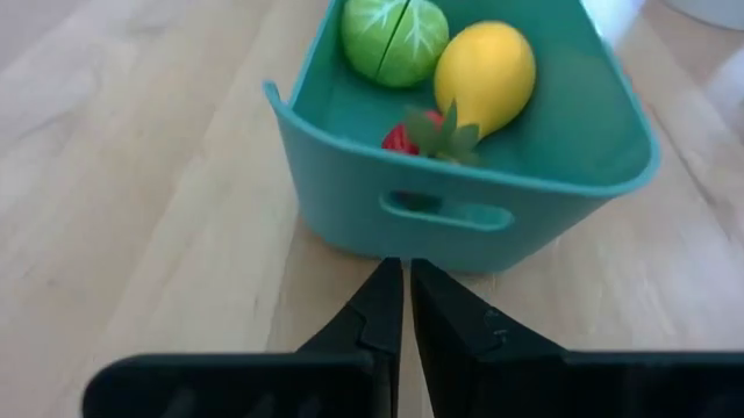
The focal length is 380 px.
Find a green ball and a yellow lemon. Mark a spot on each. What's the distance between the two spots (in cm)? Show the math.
Green ball: pixel (393, 29), depth ≈ 16.2 cm
Yellow lemon: pixel (484, 76), depth ≈ 15.2 cm
Gap across the image ≈ 4.3 cm
Depth gap = 16.2 - 15.2 = 1.0 cm
Total distance = √(gap across the image² + depth gap²) = √(4.3² + 1.0²) = 4.4 cm
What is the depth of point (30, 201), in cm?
13.0
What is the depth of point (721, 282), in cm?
15.2
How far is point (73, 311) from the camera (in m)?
0.110
